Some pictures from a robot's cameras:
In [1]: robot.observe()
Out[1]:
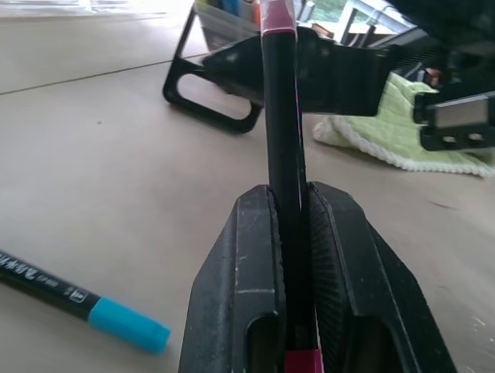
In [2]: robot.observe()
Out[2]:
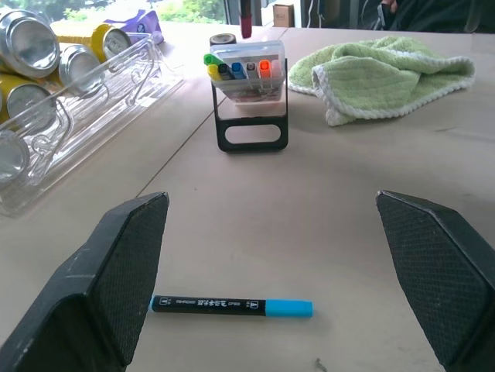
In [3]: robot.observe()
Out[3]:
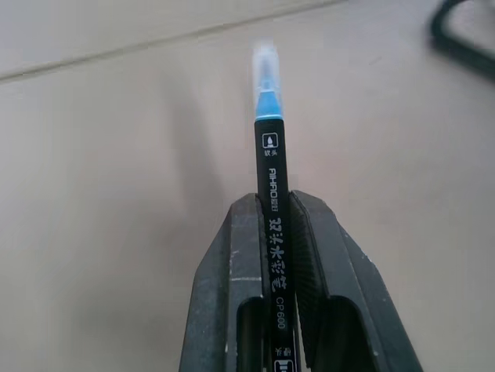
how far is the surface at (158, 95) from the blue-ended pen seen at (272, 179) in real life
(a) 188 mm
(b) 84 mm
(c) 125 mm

b

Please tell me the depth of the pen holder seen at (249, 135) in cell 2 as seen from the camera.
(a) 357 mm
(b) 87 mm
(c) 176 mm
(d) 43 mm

a

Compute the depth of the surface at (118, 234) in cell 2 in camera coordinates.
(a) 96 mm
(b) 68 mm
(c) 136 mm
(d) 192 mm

b

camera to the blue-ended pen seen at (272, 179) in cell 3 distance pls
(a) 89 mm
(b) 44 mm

a

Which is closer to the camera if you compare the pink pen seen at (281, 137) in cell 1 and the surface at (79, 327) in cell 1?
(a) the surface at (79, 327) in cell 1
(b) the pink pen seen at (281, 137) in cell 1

b

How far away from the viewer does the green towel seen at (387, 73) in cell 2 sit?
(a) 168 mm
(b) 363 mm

b

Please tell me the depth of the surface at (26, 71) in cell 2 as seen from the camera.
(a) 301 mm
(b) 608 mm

a

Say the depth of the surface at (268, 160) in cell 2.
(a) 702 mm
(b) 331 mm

b

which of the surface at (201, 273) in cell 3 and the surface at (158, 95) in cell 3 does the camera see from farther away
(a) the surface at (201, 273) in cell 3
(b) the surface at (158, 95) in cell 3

b

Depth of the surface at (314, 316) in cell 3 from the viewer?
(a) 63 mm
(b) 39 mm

a

